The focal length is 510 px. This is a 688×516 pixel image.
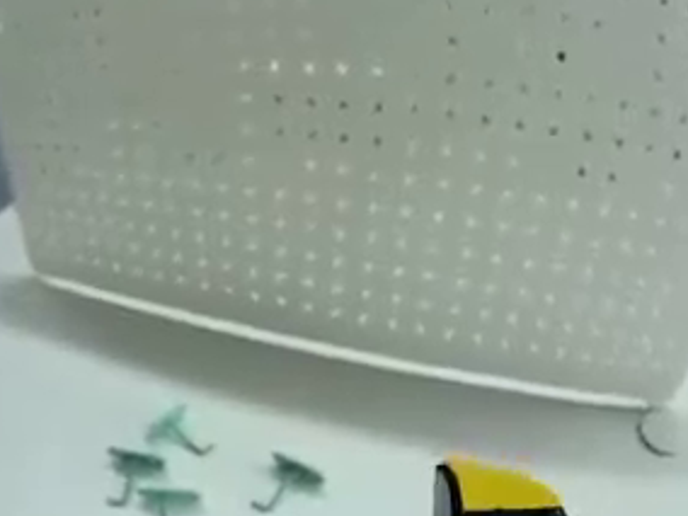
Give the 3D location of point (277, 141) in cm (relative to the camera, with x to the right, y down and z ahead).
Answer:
(-4.9, -8.9, 38.7)

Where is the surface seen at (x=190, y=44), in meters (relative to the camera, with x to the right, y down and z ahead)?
(-0.112, -0.166, 0.361)

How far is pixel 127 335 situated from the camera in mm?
472

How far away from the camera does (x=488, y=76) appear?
1.079 ft

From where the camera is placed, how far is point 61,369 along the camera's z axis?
419 mm

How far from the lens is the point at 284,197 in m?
0.410

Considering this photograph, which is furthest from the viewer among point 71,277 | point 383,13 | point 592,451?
point 71,277

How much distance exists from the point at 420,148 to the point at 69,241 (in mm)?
378

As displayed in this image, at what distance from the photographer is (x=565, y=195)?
35.5 centimetres

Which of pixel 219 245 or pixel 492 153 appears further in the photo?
pixel 219 245

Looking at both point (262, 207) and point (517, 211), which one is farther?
point (262, 207)

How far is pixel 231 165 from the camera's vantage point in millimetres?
406

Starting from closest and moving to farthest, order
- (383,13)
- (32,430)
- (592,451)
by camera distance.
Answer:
(383,13), (32,430), (592,451)

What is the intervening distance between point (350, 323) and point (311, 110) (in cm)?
18.9

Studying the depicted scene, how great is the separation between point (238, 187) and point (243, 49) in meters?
0.115

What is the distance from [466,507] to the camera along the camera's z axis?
0.304 ft

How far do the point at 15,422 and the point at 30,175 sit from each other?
266 millimetres

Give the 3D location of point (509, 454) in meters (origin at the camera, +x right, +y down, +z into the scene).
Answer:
(0.143, 0.154, 0.382)

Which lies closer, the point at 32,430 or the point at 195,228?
the point at 32,430

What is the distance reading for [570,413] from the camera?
42.2cm

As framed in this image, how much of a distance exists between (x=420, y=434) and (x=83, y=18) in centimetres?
44.9

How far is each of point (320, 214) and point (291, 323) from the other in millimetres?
117

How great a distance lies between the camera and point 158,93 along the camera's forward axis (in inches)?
15.23
